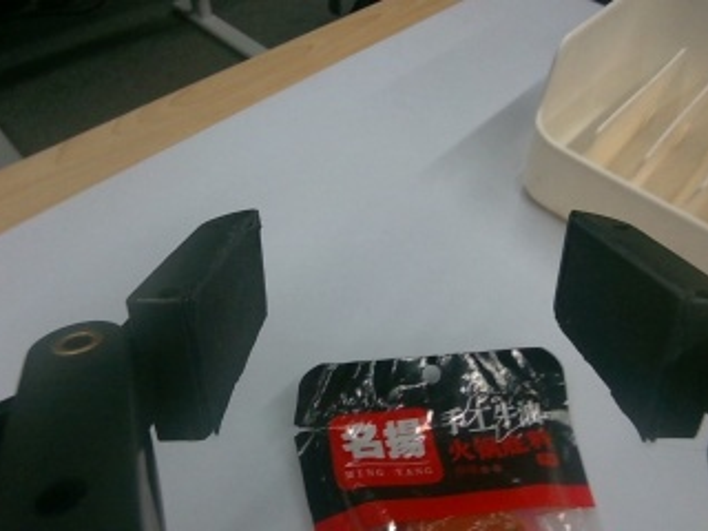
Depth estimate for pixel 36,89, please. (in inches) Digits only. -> 54.8
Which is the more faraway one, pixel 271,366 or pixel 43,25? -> pixel 43,25
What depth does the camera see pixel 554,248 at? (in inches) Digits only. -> 10.8
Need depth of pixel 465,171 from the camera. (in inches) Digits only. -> 12.3
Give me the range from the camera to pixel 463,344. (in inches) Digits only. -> 9.3
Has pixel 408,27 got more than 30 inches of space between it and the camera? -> No
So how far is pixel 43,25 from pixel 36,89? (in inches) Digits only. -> 14.5
